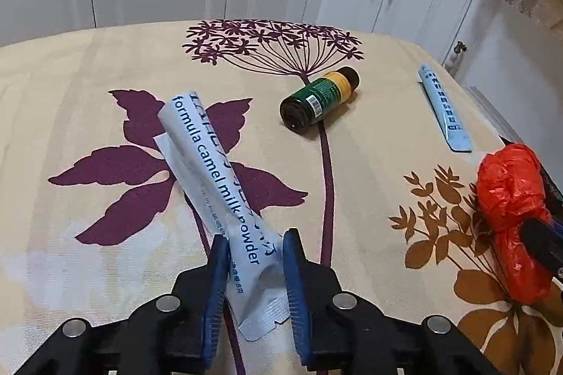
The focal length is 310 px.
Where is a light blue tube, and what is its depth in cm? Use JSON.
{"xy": [444, 107], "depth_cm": 21.6}
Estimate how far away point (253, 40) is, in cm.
25.8
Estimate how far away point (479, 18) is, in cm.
45.4
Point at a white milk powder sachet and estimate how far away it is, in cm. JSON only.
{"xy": [215, 196], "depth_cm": 12.1}
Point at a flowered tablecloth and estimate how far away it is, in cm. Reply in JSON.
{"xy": [22, 141], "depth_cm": 16.2}
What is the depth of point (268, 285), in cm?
12.1
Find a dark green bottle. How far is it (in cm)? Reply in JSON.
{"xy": [320, 98], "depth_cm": 18.3}
